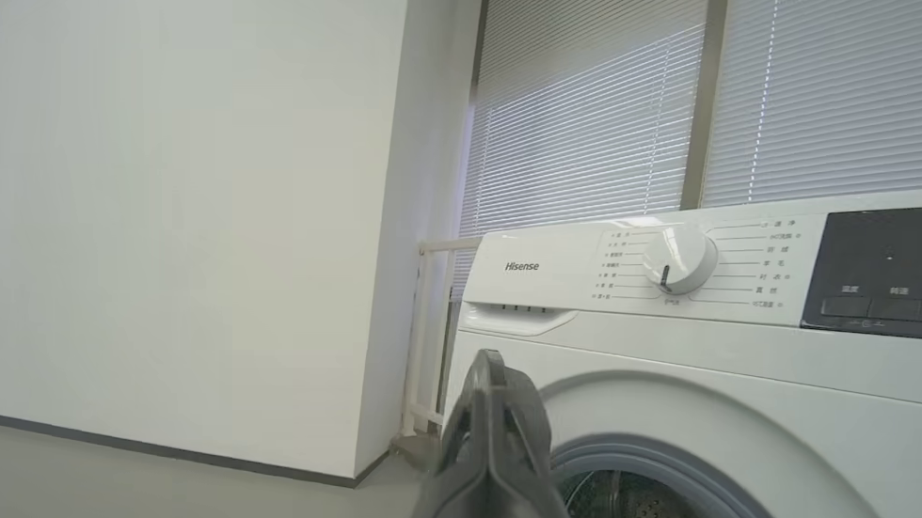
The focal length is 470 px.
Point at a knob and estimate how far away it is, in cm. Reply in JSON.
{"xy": [680, 253], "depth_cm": 33.4}
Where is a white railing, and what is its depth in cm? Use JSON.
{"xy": [433, 297], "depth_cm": 181.9}
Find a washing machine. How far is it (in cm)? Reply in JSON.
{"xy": [797, 356], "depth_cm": 27.5}
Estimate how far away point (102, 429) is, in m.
1.64
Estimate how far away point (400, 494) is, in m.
1.60
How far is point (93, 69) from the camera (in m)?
1.49
